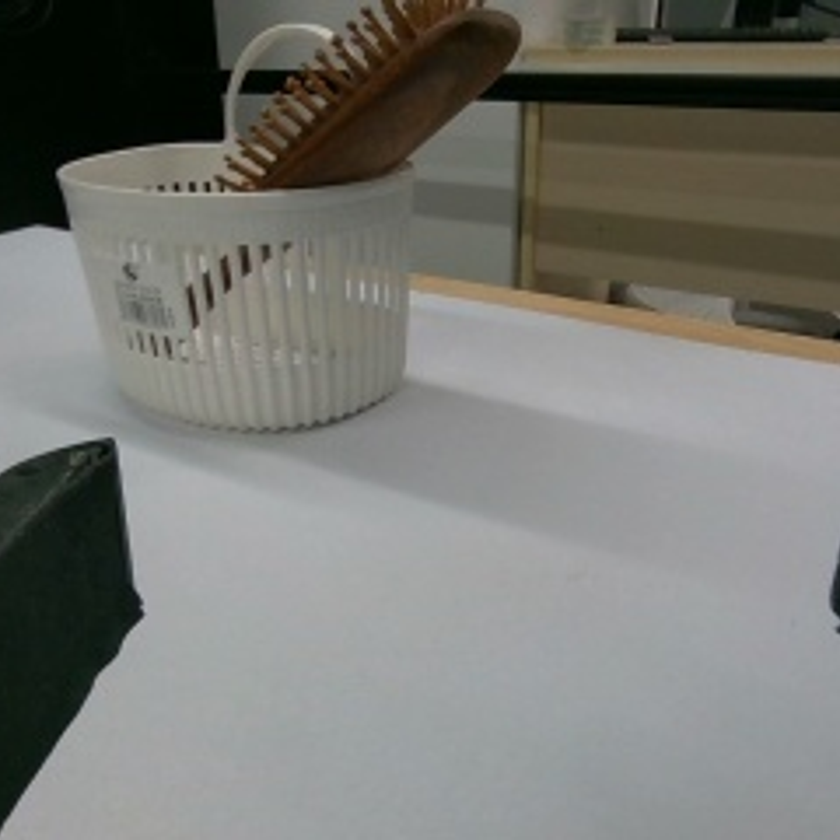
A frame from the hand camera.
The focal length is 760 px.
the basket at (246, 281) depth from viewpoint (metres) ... 0.292
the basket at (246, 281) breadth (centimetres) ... 13.6
